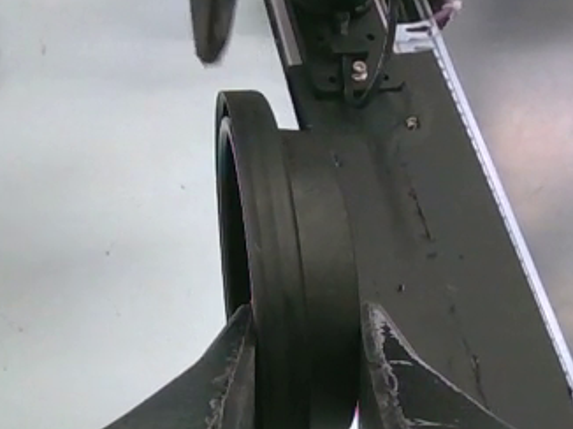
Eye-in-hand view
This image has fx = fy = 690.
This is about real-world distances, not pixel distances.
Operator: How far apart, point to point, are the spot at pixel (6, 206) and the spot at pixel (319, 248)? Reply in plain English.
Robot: Approximately 333 millimeters.
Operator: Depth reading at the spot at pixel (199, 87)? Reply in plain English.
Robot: Its depth is about 486 millimeters.
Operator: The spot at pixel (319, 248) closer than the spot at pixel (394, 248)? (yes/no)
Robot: yes
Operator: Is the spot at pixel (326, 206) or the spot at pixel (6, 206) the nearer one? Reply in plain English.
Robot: Pretty sure it's the spot at pixel (326, 206).
